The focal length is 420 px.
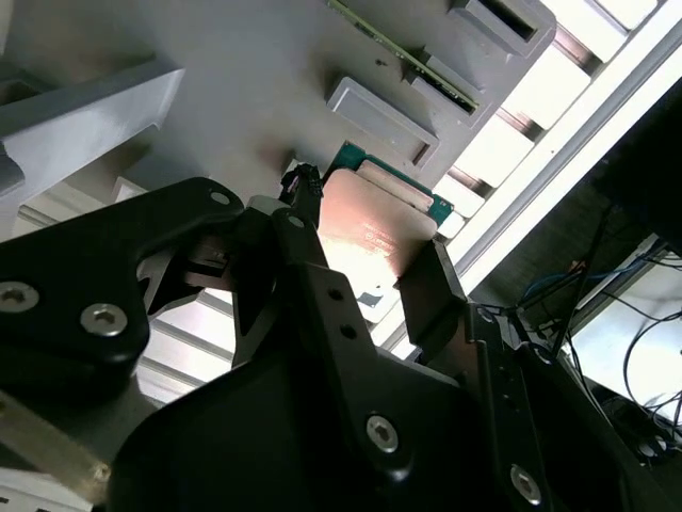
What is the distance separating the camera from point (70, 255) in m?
0.07

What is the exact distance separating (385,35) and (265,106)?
67 mm

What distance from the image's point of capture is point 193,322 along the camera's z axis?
0.970 feet

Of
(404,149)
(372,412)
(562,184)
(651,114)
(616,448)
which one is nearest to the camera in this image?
(372,412)

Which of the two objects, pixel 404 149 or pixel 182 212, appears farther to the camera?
pixel 404 149

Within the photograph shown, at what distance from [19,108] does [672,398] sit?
1.80 meters

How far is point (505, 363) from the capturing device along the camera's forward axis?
3.92 inches

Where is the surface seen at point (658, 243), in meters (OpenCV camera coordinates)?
(0.699, -0.020, 0.916)

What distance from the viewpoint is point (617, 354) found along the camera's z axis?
4.138 ft

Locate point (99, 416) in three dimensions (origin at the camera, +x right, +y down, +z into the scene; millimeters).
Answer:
(-36, 25, 63)

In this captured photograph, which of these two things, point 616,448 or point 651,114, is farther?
point 651,114

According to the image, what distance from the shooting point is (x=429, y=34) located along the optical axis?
0.20m

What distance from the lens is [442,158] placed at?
0.23 m

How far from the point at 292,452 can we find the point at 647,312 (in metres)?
1.42

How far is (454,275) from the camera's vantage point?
0.14 m

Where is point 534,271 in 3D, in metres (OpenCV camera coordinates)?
(0.593, 0.057, 1.279)

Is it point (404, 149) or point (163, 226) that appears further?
point (404, 149)

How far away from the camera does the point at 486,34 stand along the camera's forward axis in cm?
19.2

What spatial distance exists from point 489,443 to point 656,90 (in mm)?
227

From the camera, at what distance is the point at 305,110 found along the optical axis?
214 mm

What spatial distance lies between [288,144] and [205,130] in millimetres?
44

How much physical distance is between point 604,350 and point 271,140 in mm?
1367

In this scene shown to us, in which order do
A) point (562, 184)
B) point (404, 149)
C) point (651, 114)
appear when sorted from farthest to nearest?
1. point (651, 114)
2. point (562, 184)
3. point (404, 149)
